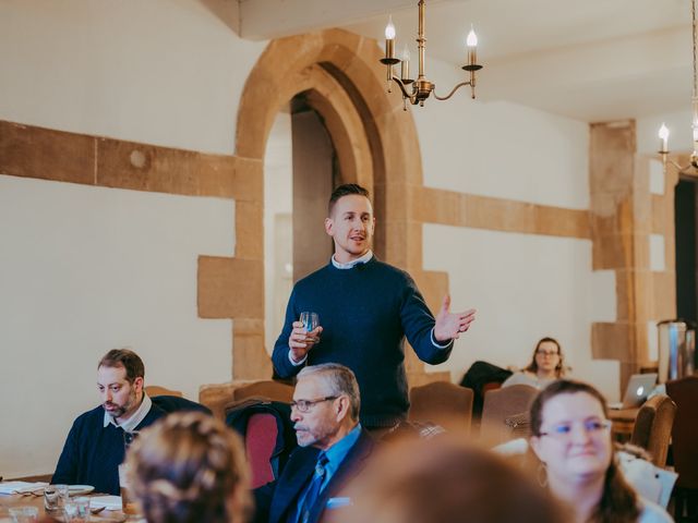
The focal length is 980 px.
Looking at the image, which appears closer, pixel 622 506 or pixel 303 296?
pixel 622 506

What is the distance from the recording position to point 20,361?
5141 mm

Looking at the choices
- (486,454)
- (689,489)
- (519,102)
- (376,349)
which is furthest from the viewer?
(519,102)

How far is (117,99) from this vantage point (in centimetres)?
566

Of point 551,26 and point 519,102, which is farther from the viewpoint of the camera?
point 519,102

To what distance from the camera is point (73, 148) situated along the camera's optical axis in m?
5.42

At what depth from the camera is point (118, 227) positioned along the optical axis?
18.5ft

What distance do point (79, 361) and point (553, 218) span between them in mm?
5420

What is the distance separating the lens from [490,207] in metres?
8.64

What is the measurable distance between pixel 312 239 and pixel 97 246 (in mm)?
2455

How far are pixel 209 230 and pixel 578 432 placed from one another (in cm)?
415

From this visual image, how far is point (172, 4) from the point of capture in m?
5.99

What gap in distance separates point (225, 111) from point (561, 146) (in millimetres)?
4409

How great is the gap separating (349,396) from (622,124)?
757 cm

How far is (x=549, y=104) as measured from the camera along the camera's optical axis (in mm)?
9039

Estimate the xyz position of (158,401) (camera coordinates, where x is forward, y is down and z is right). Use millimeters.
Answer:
(4164, 593, -805)

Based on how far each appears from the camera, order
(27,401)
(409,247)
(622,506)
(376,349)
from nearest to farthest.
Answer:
(622,506) → (376,349) → (27,401) → (409,247)

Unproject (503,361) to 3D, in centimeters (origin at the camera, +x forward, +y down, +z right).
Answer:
(867, 88, 136)

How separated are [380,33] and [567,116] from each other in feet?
10.1

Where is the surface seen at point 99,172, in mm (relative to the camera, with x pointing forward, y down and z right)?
(5543, -500, -1403)

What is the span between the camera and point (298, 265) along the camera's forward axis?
304 inches

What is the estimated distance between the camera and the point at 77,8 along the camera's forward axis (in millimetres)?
5473

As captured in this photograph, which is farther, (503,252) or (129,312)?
(503,252)
